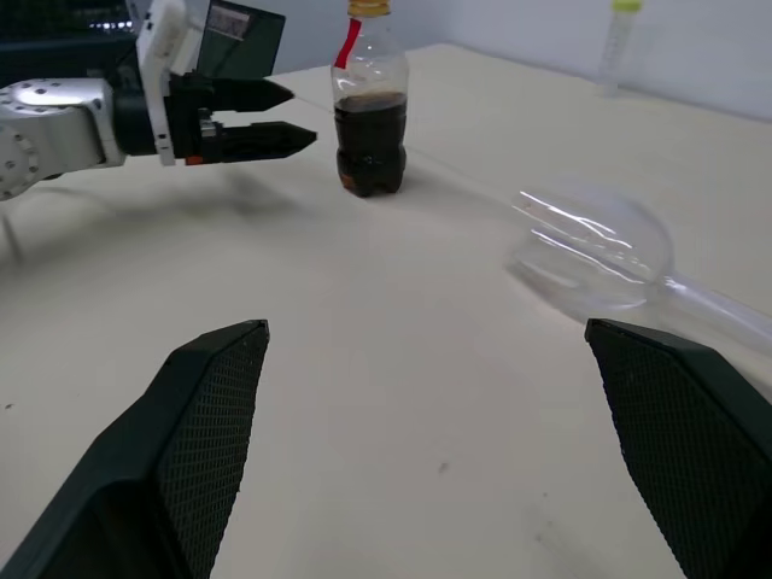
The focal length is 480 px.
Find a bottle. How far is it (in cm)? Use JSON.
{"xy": [370, 71], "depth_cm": 36.9}
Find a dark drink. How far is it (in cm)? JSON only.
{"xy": [370, 121], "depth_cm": 38.1}
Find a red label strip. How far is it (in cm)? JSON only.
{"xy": [355, 24], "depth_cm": 36.1}
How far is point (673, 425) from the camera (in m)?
0.073
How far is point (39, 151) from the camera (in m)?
0.326
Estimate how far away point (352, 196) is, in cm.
43.7
